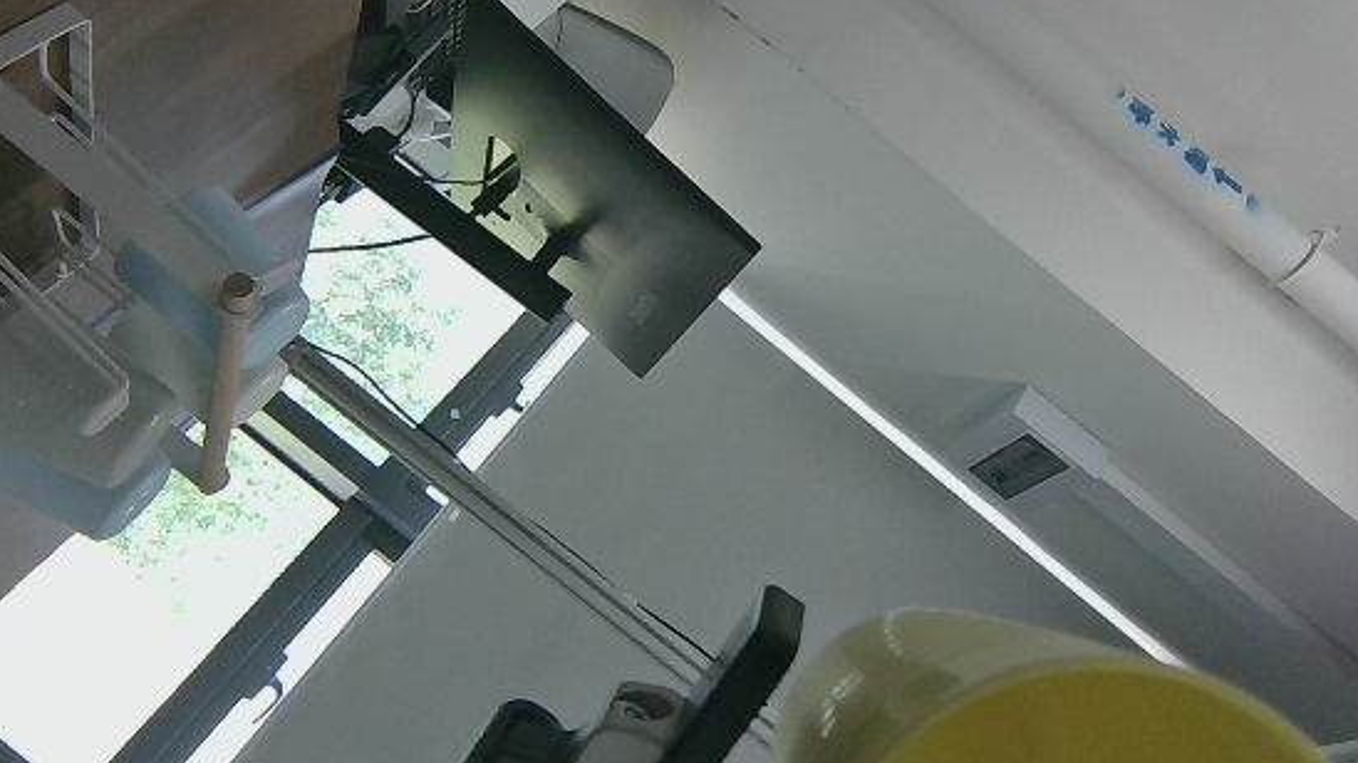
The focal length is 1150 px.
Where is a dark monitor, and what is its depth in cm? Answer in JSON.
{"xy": [583, 196], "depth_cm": 106.6}
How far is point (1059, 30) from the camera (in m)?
2.625
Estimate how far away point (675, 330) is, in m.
1.182
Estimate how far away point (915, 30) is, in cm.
245.8
